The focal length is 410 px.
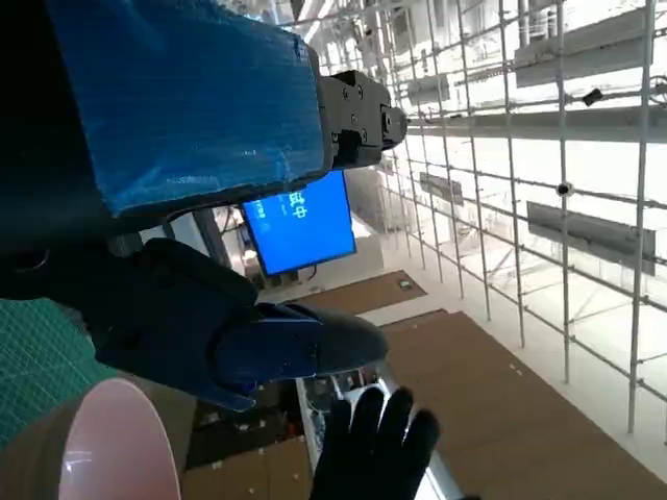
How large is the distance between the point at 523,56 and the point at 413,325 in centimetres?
219.5

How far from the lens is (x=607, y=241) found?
2.503 metres

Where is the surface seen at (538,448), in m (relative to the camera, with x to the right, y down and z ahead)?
(1.118, 1.062, 2.195)

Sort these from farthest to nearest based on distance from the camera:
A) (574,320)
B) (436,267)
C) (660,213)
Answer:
(436,267) → (574,320) → (660,213)

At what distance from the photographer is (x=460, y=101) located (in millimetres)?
3637

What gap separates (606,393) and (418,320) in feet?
4.737

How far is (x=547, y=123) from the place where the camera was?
269.7cm

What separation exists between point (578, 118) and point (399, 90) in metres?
2.347

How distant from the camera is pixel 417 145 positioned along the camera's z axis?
4568 millimetres

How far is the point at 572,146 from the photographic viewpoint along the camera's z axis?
102.29 inches

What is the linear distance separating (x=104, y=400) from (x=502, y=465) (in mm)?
2335

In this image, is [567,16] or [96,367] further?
[567,16]

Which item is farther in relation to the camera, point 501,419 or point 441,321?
point 441,321

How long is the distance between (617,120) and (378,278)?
9.449ft

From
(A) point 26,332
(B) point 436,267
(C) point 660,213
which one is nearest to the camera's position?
(A) point 26,332

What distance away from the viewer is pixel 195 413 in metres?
2.965

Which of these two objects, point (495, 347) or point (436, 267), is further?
point (436, 267)

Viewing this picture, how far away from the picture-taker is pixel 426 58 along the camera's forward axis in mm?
3875

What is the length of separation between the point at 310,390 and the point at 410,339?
921mm

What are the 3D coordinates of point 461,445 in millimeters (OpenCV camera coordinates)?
(729, 1089, 2293)

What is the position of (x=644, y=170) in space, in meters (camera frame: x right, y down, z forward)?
(1.630, -0.430, 2.110)

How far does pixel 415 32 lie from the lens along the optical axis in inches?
154.12

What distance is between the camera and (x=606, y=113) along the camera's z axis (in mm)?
2266
